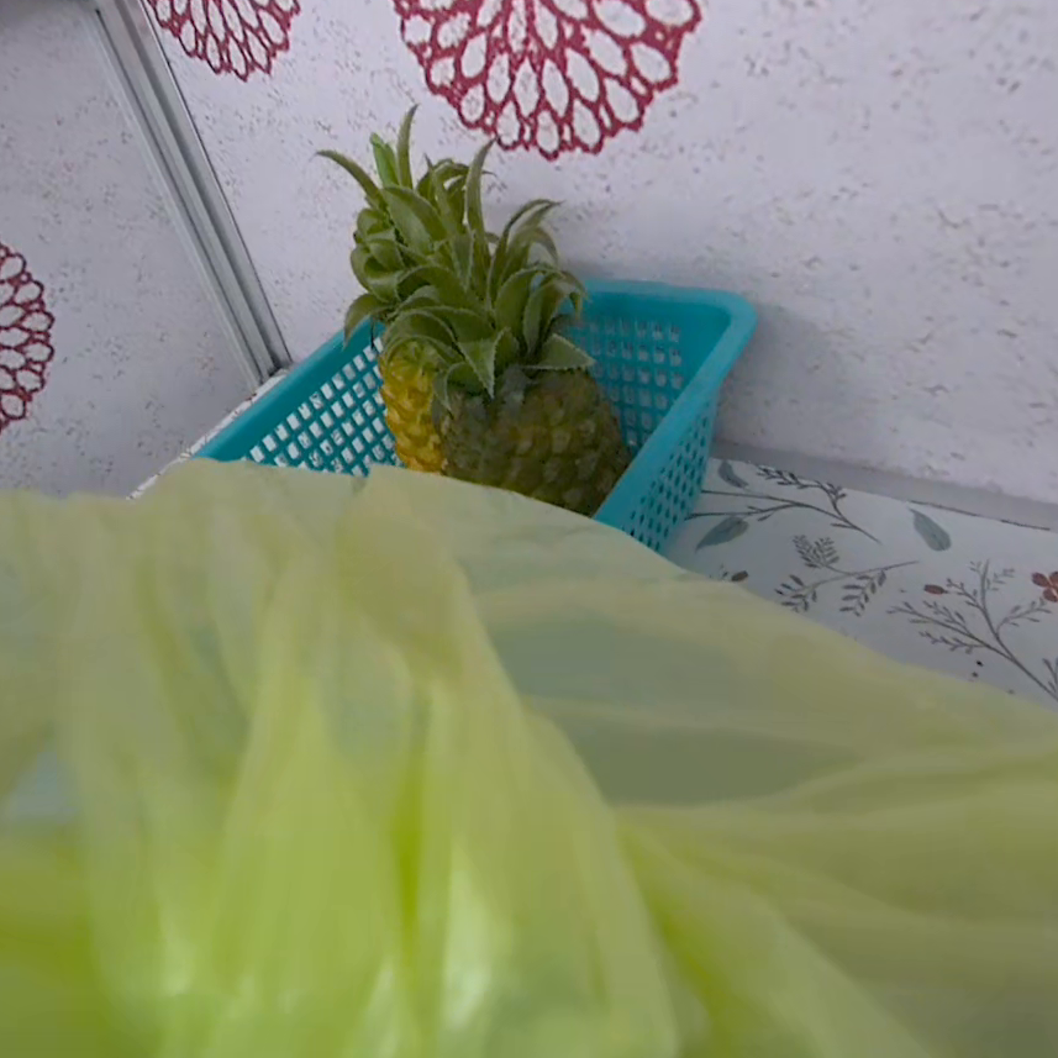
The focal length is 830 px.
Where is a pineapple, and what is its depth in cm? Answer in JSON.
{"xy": [496, 408], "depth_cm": 37.6}
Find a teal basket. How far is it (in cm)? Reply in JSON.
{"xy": [662, 341], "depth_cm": 48.0}
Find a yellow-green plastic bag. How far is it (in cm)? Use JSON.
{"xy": [447, 840], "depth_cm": 7.1}
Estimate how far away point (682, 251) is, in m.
0.501
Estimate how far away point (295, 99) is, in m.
0.630
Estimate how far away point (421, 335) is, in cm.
38.0
